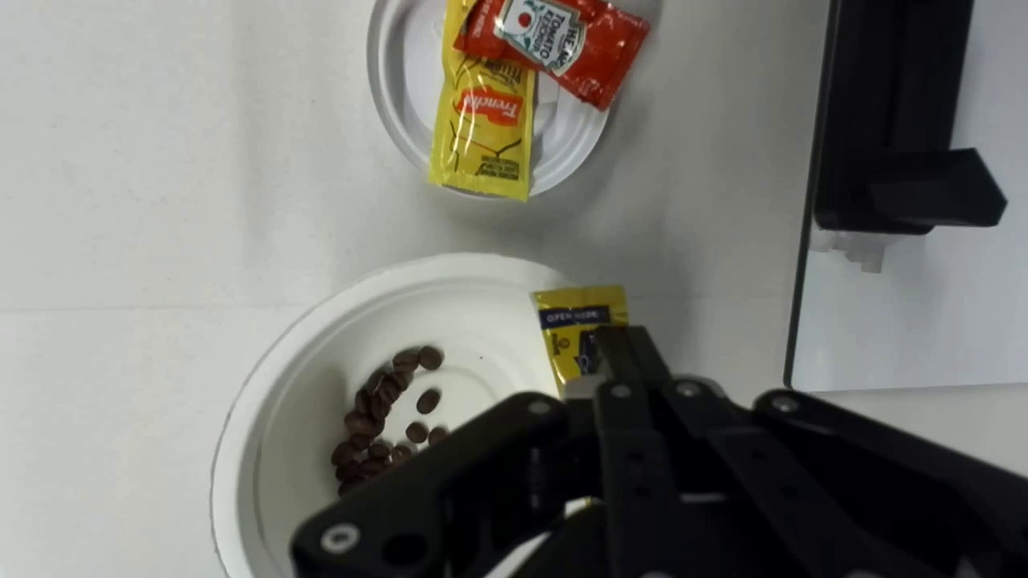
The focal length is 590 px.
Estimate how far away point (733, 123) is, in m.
0.259
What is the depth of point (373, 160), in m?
0.221
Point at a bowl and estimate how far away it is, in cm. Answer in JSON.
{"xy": [234, 473], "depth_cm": 18.6}
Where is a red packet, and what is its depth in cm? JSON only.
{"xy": [554, 43], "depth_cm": 21.1}
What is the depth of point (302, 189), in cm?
21.6
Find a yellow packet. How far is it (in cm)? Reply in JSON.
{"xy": [482, 129], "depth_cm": 20.9}
